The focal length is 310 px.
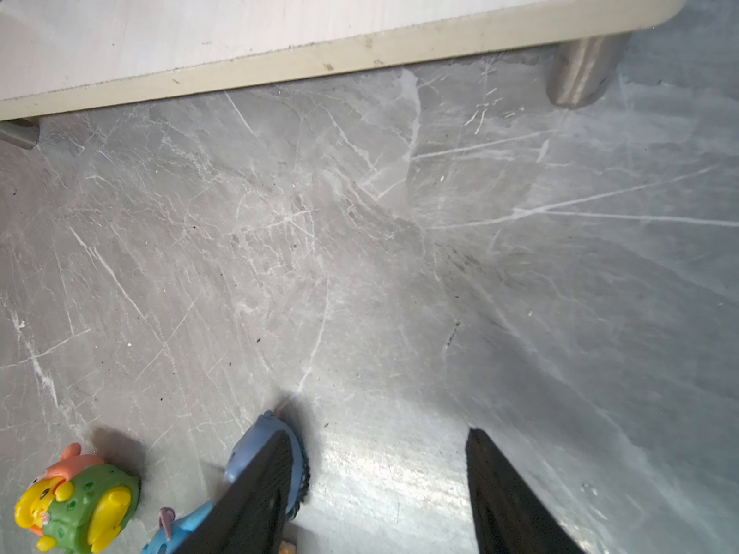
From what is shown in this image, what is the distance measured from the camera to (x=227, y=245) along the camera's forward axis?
8.30 inches

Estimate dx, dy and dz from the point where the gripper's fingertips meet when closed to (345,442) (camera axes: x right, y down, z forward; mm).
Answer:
(-16, 33, 72)

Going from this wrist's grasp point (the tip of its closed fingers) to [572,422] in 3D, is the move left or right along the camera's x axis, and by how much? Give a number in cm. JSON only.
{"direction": "right", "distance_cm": 8.5}

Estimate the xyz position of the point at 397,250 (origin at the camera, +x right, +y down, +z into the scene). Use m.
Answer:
(0.016, -0.014, 0.169)

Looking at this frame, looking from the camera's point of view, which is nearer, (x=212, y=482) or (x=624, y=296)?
(x=624, y=296)

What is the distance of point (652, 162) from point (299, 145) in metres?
0.186

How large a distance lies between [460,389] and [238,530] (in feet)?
0.367

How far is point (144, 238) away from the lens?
239 millimetres

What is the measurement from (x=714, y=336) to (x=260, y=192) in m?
0.238

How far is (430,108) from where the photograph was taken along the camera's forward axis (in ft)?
0.562

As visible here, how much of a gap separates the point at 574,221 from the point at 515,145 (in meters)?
0.045

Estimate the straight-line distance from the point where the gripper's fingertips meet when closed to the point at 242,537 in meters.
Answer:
0.042

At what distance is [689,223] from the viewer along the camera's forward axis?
0.126 meters

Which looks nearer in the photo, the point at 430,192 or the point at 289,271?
the point at 430,192

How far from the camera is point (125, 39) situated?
0.165m

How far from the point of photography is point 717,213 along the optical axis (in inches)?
4.84

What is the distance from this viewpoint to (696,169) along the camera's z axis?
0.127 meters

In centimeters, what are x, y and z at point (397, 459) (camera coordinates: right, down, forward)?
(1.4, 8.5, 15.8)

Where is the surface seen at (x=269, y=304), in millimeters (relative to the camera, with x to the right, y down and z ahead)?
(-61, 15, 194)

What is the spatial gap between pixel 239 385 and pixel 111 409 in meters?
0.115

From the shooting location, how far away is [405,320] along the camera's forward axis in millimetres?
164

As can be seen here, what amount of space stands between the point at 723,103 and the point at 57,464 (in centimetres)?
39.9

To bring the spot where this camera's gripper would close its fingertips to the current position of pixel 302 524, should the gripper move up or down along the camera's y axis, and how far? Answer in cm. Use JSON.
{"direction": "down", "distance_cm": 7.6}

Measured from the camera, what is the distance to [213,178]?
0.222 m

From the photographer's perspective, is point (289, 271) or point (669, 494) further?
point (289, 271)
